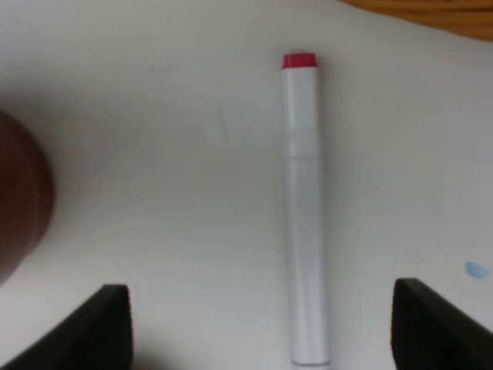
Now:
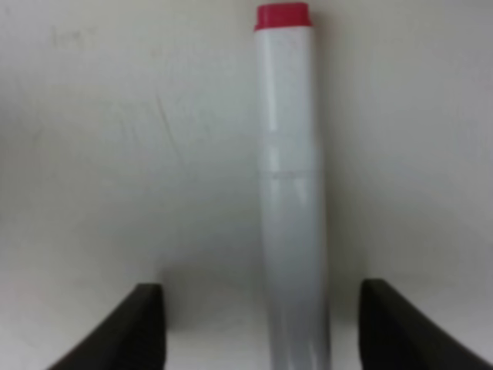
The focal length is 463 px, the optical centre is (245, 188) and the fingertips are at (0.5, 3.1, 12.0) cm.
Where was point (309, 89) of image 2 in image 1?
[315, 104]
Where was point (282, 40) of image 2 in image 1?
[299, 75]
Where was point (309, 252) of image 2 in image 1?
[315, 208]
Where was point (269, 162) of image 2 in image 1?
[290, 149]
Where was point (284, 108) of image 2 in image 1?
[299, 115]
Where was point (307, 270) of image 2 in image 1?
[313, 220]
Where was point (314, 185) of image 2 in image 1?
[318, 164]
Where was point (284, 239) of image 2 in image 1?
[299, 199]
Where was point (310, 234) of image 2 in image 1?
[315, 196]
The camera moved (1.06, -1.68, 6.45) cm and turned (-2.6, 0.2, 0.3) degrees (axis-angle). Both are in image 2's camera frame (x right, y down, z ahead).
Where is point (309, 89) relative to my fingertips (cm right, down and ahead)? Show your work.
In image 1: (315, 104)
Lens distortion: small
Without the rotation = (315, 104) rotated by (2.6, -0.2, -0.3) degrees = (313, 82)
Disparity in y = 82 − 89 = -7 px, too small to triangulate
Depth by eye ≈ 11.4 cm
Right of the camera = (x − centre x) × depth ÷ focal length = (309 − 245) × 11.4 ÷ 463 = 1.6 cm
Down from the camera = (y − centre y) × depth ÷ focal length = (89 − 188) × 11.4 ÷ 463 = -2.4 cm
From the fingertips = (right, down, depth) − fingertips = (1.6, -2.4, 11.4) − (0.5, 3.1, 12.0) = (1.1, -5.5, -0.6) cm
Between the fingers? no
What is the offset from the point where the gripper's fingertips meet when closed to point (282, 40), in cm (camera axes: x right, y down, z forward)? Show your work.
In image 1: (299, 75)
Lens distortion: small
Without the rotation = (299, 75) rotated by (2.6, -0.2, -0.3) degrees = (297, 52)
Disparity in x = 297 − 282 = 15 px
Pixels from centre = 297 − 245 = 52 px
Depth = (focal length × move right − pixels from centre × move ahead) ÷ disparity = (463 × 1.06 − 52 × 6.45) ÷ 15 = (490.78 − 335.4) ÷ 15 = 155.38 ÷ 15 = 10.4 cm
Right of the camera = (x − centre x) × depth ÷ focal length = (282 − 245) × 10.4 ÷ 463 = 0.8 cm
Down from the camera = (y − centre y) × depth ÷ focal length = (40 − 188) × 10.4 ÷ 463 = -3.3 cm
From the fingertips = (right, down, depth) − fingertips = (0.8, -3.3, 10.4) − (0.5, 3.1, 12.0) = (0.3, -6.4, -1.6) cm
Between the fingers? no
